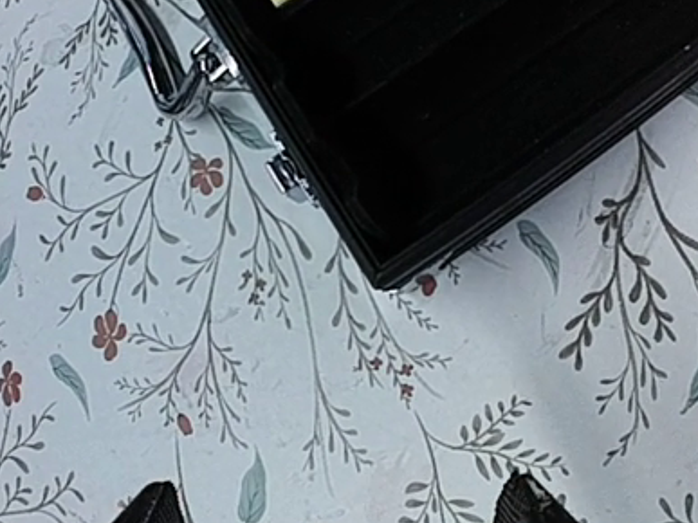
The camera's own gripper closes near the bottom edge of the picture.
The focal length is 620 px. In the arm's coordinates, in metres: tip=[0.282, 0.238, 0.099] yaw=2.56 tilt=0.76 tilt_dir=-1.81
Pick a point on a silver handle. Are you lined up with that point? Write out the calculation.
Silver handle: pixel (181, 92)
Going straight down, the gripper lands at: (431, 440)
Gap right in the picture ~ -0.082 m
Gap up in the picture ~ 0.122 m
Picture right, in the arm's axes = (cos(yaw), sin(yaw)) = (cos(2.56), sin(2.56)) = (-0.836, 0.549)
Picture up, in the arm's axes = (-sin(yaw), cos(yaw)) = (-0.549, -0.836)
Move = gap right * picture right + gap up * picture up = -0.082 * (-0.836, 0.549) + 0.122 * (-0.549, -0.836) = (0.002, -0.147) m
New position = tip + move = (0.282, 0.238) + (0.002, -0.147) = (0.284, 0.091) m
Length of the move = sqrt(0.002**2 + (-0.147)**2) = 0.147 m
Lined up (within 0.02 m)? 0.147 >= 0.02, so no
